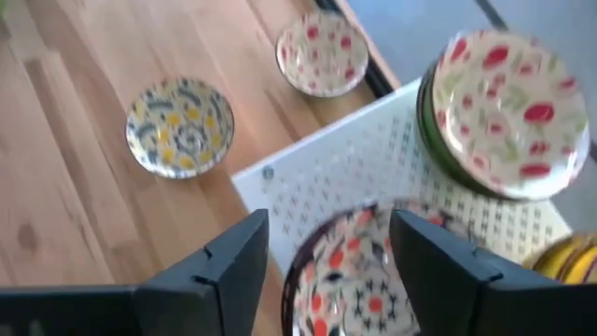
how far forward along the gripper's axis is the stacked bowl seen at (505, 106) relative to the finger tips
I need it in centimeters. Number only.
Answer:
14.4
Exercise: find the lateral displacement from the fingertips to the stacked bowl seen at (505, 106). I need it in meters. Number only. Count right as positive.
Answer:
0.149
